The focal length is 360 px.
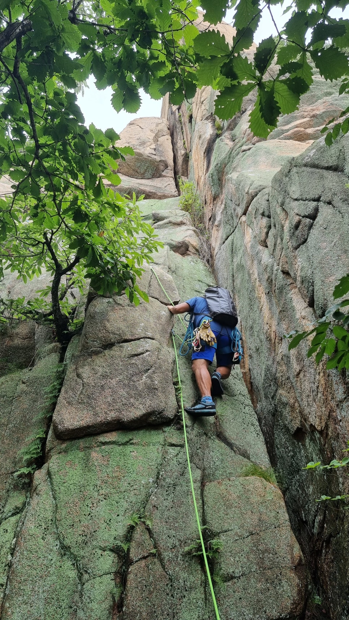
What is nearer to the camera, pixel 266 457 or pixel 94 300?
pixel 266 457

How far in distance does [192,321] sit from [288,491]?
245cm

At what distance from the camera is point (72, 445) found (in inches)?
148

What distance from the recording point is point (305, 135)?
677 centimetres

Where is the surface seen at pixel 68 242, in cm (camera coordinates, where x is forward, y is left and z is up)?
(512, 150, 96)

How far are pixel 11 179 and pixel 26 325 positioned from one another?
320cm

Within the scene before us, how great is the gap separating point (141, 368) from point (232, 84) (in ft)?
11.6

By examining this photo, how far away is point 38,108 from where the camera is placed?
2.71 metres

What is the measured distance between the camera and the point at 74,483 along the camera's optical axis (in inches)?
136

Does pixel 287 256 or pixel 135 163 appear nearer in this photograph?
pixel 287 256

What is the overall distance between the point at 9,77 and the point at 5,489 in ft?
11.8

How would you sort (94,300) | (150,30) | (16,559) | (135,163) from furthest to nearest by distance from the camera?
(135,163)
(94,300)
(16,559)
(150,30)

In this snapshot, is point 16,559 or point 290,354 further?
point 290,354

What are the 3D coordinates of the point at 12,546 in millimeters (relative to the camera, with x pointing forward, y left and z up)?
(3066, 1382, -2015)

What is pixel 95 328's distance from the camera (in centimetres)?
471

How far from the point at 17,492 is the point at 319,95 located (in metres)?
8.48

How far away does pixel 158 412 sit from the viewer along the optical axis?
4027 millimetres

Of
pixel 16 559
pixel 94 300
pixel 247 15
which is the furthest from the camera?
pixel 94 300

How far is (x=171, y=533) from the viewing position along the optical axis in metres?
3.18

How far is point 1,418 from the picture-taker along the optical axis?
13.6ft

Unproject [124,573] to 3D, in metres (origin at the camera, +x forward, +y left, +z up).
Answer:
(2.94, 0.41, -2.15)

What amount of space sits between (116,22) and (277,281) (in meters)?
3.12

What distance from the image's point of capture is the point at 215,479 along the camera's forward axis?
368 centimetres
